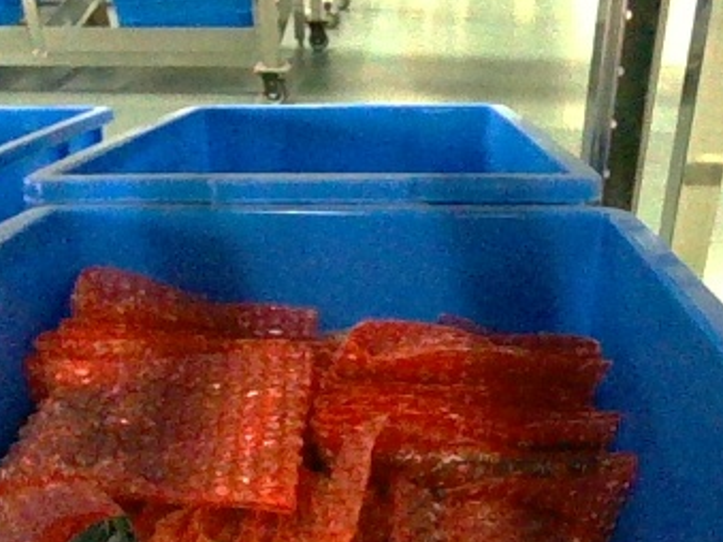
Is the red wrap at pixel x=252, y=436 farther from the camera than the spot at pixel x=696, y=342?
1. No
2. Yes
2. Yes
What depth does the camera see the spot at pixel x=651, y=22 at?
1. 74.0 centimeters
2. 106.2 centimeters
1. 74.0 centimeters
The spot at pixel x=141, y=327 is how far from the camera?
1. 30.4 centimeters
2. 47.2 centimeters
2. 47.2 centimeters
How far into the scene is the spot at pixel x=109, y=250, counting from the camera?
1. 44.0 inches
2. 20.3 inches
2. 20.3 inches
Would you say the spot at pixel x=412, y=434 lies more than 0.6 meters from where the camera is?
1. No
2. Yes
1. No
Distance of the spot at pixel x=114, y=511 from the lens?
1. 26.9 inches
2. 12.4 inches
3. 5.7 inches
2. 12.4 inches
